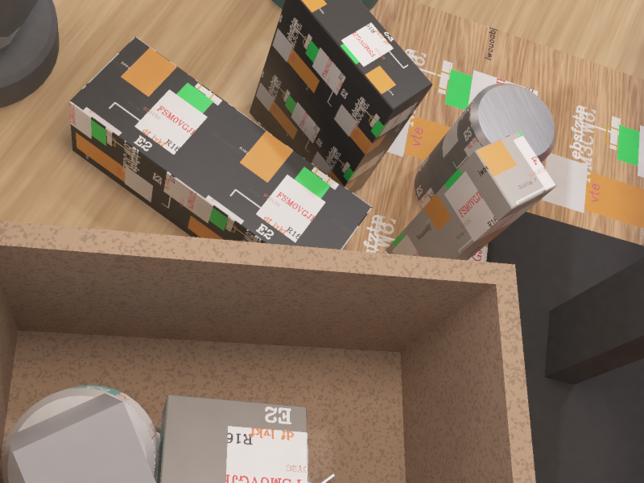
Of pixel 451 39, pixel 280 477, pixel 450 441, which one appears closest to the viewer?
pixel 280 477

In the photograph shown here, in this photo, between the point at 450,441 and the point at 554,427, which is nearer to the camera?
the point at 450,441

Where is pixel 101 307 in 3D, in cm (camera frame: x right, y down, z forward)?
(-13.7, 4.1, 50.7)

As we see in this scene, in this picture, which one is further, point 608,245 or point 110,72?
point 608,245

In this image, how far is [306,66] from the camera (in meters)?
0.556

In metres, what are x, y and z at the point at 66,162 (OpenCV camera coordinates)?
(-0.191, -0.059, 0.611)

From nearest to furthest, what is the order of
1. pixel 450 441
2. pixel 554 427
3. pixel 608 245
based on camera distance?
pixel 450 441 < pixel 554 427 < pixel 608 245

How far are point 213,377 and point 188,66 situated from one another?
256mm

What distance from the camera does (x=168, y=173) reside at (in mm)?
548

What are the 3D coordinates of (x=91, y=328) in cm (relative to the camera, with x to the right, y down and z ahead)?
(-15.5, 5.8, 55.1)

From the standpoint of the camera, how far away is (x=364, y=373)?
60.5cm

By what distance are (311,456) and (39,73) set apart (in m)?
0.344

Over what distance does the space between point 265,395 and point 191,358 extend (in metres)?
0.059

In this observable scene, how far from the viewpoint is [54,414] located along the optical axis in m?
0.463

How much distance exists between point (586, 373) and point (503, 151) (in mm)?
204

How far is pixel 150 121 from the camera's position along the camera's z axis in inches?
21.96

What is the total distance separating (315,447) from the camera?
0.576m

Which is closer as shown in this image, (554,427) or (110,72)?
(110,72)

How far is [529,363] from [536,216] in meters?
0.127

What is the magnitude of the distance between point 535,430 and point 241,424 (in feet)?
0.803

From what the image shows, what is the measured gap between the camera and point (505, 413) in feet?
1.452

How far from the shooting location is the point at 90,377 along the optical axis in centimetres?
55.7

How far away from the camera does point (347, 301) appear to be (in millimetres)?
497
